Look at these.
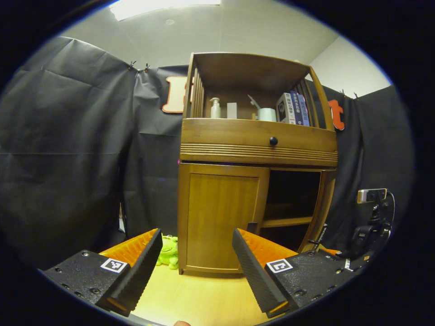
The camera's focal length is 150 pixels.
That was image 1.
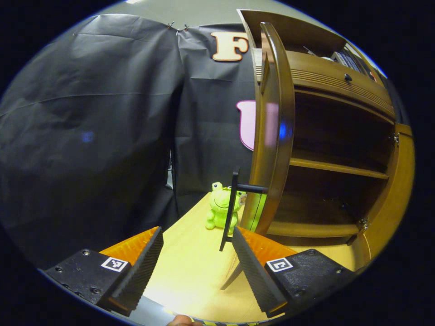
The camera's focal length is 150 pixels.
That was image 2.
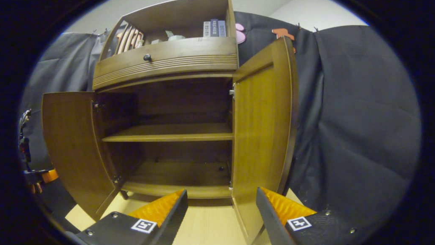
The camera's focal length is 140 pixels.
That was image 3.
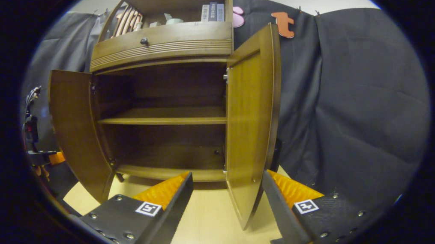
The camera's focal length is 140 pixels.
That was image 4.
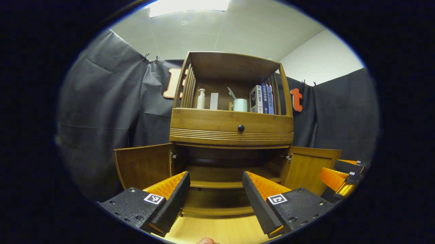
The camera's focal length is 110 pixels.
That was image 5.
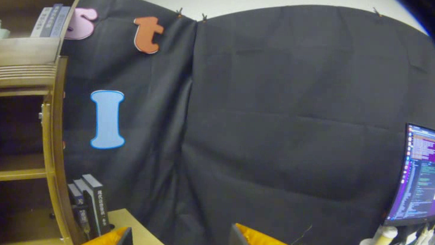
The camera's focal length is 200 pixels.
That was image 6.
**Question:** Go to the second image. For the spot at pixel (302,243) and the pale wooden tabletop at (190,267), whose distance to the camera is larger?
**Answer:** The spot at pixel (302,243) is farther.

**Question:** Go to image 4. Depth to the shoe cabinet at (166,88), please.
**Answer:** The shoe cabinet at (166,88) sits about 63.0cm away.

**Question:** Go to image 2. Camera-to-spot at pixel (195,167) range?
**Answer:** 82.1cm, roughly.

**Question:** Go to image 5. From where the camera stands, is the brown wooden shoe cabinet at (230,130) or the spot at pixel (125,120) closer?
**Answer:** I'd say the brown wooden shoe cabinet at (230,130).

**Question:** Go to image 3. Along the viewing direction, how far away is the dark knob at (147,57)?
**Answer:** 32.3cm.

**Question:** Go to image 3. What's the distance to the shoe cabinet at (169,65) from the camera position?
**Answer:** Roughly 34.2cm.

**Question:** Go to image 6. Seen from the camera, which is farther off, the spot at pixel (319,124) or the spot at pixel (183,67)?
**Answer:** My answer is the spot at pixel (183,67).

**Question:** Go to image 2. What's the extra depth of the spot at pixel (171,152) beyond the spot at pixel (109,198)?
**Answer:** Around 31.7cm, I think.

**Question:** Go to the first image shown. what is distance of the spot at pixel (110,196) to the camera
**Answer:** Looks like 57.2cm.

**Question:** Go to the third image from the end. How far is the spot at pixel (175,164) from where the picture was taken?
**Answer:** Somewhere near 56.3cm.

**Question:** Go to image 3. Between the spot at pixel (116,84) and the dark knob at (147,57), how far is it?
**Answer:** I'd say 14.4cm.

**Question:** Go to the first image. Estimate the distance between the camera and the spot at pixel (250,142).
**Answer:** The camera is 42.1cm from the spot at pixel (250,142).

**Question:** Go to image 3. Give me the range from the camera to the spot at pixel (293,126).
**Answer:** Approximately 12.0cm.

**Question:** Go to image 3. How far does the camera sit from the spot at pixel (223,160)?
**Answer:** Its depth is about 70.3cm.

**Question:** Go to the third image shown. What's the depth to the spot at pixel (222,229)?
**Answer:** I'd estimate 32.4cm.

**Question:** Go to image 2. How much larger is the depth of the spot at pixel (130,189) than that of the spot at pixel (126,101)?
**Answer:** 10.7cm.

